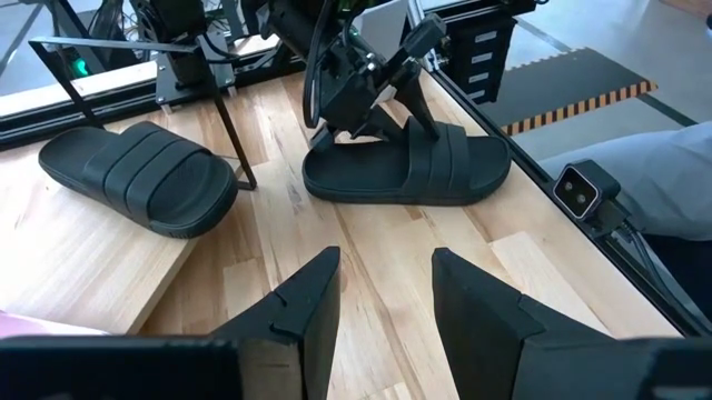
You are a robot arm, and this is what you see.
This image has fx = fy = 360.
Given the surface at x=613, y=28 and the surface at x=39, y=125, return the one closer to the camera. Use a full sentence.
Of the surface at x=613, y=28 and the surface at x=39, y=125, the shallower in depth is the surface at x=39, y=125.
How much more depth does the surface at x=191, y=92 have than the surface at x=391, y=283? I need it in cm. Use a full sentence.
In this image, the surface at x=191, y=92 is behind the surface at x=391, y=283 by roughly 23.1 centimetres.
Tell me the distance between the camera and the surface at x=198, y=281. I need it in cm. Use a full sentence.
From where the picture was taken, the surface at x=198, y=281 is about 37.7 centimetres away.
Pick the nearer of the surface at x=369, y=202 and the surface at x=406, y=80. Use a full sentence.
The surface at x=369, y=202 and the surface at x=406, y=80 differ in depth, and the closer of them is the surface at x=406, y=80.
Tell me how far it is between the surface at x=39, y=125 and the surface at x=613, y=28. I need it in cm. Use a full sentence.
In the real scene, the surface at x=39, y=125 and the surface at x=613, y=28 are separated by 292.6 centimetres, point to point.
